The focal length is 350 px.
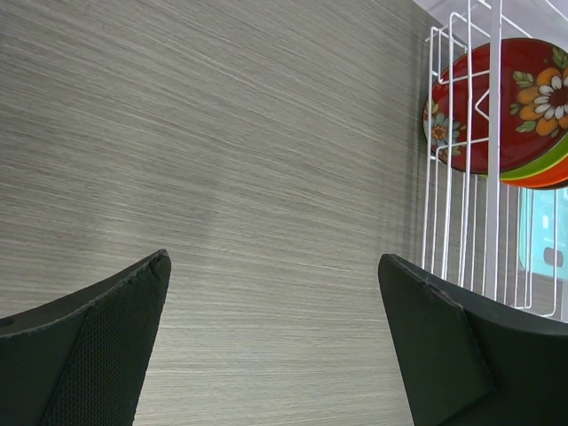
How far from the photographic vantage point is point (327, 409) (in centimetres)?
36.0

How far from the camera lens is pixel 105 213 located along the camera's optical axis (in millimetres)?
261

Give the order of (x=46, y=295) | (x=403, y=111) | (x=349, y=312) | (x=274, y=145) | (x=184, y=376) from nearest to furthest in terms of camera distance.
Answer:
(x=46, y=295), (x=184, y=376), (x=274, y=145), (x=349, y=312), (x=403, y=111)

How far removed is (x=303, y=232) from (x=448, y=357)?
265mm

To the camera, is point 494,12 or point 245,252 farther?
point 494,12

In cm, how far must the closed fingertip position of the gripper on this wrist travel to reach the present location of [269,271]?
18.5

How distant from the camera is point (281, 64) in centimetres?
34.6

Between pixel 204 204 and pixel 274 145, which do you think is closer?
pixel 204 204

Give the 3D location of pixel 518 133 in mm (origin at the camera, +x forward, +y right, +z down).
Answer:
(380, 258, -90)

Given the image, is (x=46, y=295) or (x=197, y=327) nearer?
(x=46, y=295)

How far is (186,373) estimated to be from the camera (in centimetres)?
28.7

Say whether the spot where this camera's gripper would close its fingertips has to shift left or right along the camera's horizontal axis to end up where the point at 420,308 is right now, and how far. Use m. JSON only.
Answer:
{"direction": "right", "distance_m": 0.045}

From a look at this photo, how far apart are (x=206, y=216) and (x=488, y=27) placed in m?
0.46

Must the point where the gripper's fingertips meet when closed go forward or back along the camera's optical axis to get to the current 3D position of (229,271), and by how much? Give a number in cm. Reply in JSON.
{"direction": "forward", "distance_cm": 16.1}

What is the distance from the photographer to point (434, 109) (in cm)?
43.2

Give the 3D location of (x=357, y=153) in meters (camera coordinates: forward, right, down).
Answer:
(0.394, 0.082, -0.070)

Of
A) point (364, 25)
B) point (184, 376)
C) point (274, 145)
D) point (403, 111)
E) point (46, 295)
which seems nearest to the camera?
point (46, 295)

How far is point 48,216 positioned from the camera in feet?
0.79

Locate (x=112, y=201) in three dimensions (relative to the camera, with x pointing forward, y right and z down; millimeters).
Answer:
(264, -131, -11)

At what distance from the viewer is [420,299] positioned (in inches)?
4.17

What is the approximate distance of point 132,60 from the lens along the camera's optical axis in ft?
0.90

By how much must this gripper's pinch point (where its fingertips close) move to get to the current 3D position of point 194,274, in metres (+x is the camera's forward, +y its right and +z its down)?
(0.145, -0.073, 0.032)

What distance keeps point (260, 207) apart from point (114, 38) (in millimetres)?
180

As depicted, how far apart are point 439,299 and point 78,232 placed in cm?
24.8

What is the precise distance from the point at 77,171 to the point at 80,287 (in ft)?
0.28

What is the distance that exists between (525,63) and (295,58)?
25.7 centimetres

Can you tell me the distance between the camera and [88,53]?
0.846ft
